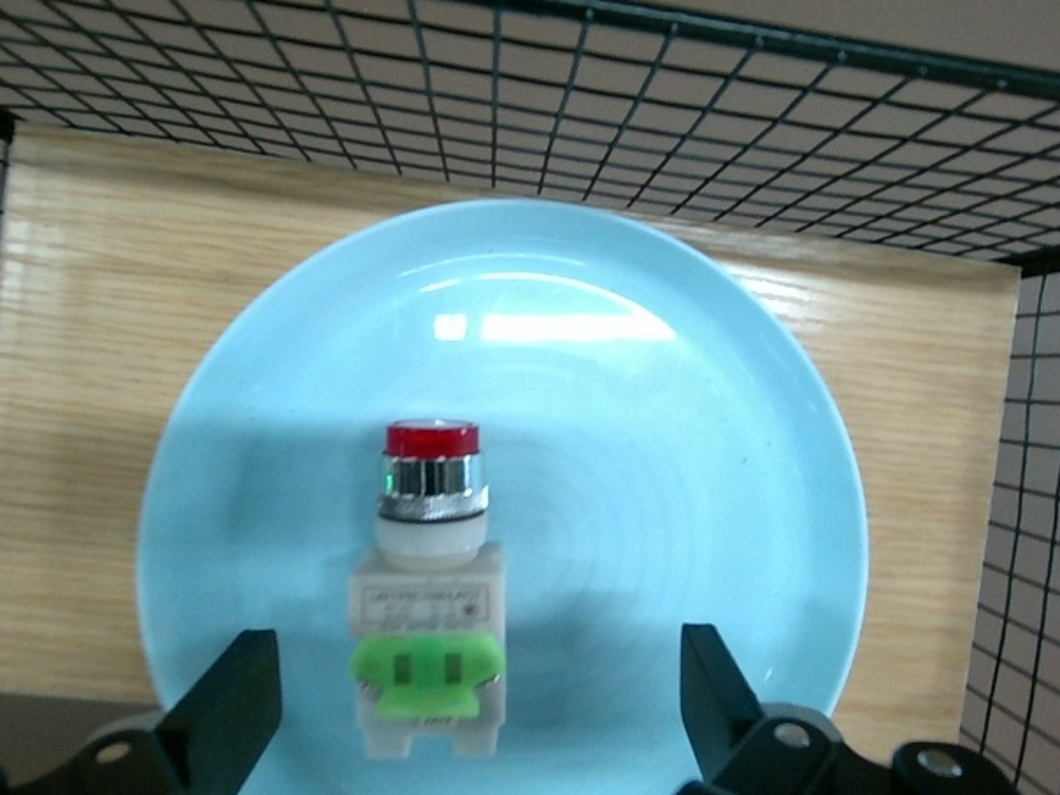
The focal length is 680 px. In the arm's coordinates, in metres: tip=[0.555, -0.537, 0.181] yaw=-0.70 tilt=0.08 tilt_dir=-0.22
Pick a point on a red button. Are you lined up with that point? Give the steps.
Red button: at (429, 590)
Going straight down, the gripper lands at: (484, 642)
Error right in the picture ≈ -0.013 m
Error up in the picture ≈ 0.014 m
Picture right, in the arm's axes = (cos(yaw), sin(yaw)) = (cos(-0.70), sin(-0.70)) = (0.765, -0.644)
Picture up, in the arm's axes = (-sin(yaw), cos(yaw)) = (0.644, 0.765)
Move = error right × picture right + error up × picture up = -0.013 × (0.765, -0.644) + 0.014 × (0.644, 0.765) = (-0.001, 0.019) m
New position = tip + move = (0.555, -0.537) + (-0.001, 0.019) = (0.554, -0.518) m
Length of the move = √((-0.001)² + 0.019²) = 0.019 m
Lined up (within 0.02 m)? 0.019 < 0.02, so yes
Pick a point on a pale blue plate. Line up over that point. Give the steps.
Pale blue plate: at (699, 467)
Going straight down, the gripper lands at: (484, 642)
Error right in the picture ≈ 0.063 m
Error up in the picture ≈ 0.036 m
Picture right, in the arm's axes = (cos(yaw), sin(yaw)) = (cos(-0.70), sin(-0.70)) = (0.765, -0.644)
Picture up, in the arm's axes = (-sin(yaw), cos(yaw)) = (0.644, 0.765)
Move = error right × picture right + error up × picture up = 0.063 × (0.765, -0.644) + 0.036 × (0.644, 0.765) = (0.071, -0.013) m
New position = tip + move = (0.555, -0.537) + (0.071, -0.013) = (0.626, -0.550) m
Length of the move = √(0.071² + (-0.013)²) = 0.072 m
Lined up before the move (within 0.02 m)? 0.072 ≥ 0.02, so no
